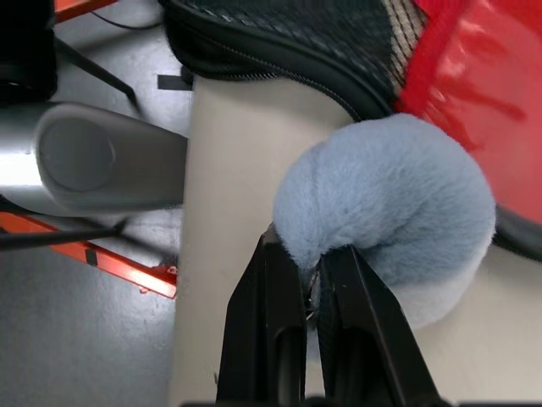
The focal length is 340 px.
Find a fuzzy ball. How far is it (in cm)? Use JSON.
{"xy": [389, 204], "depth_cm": 7.8}
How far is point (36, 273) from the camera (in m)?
0.86
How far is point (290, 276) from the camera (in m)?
0.07
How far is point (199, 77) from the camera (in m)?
0.16
